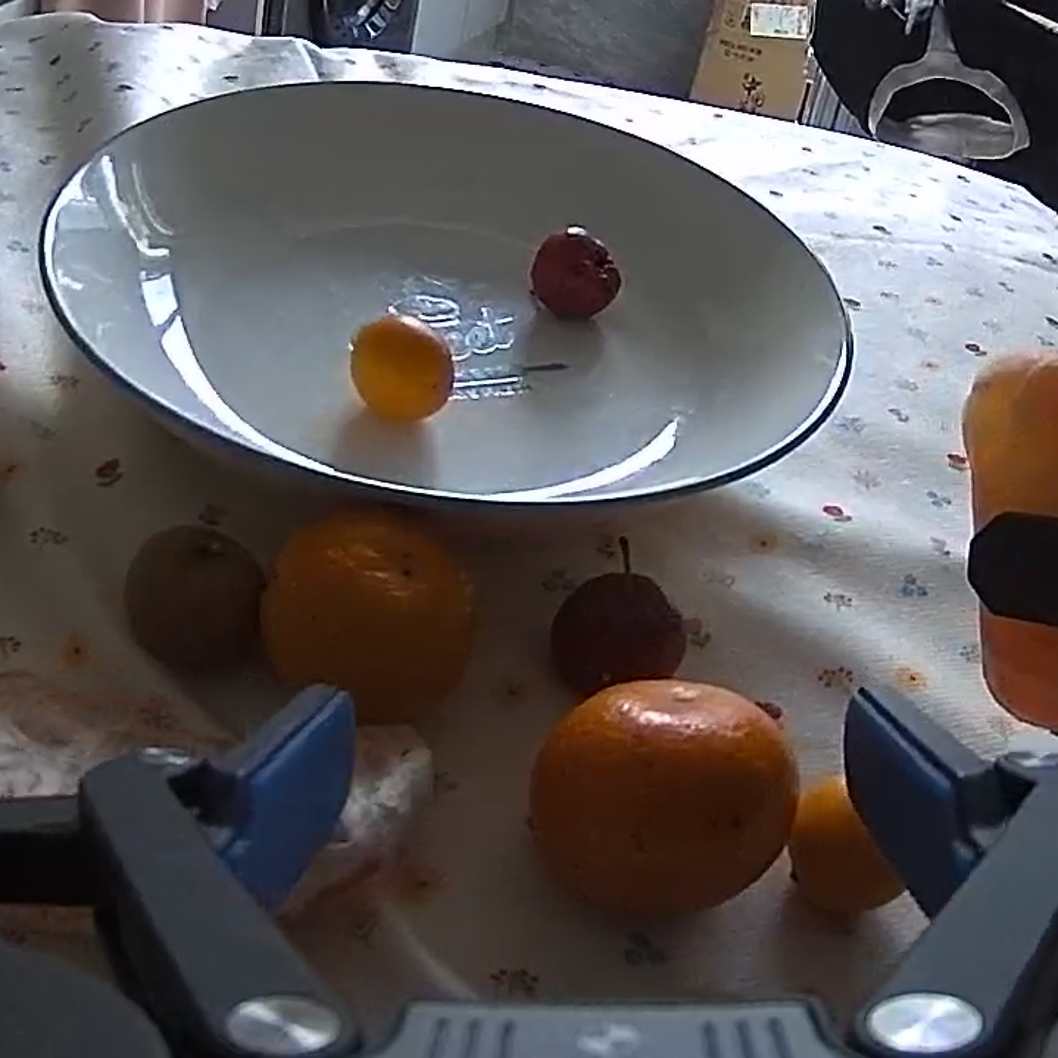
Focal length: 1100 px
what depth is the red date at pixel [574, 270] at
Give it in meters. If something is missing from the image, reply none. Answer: 0.301 m.
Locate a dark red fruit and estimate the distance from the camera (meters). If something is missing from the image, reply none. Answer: [618, 634], 0.206 m
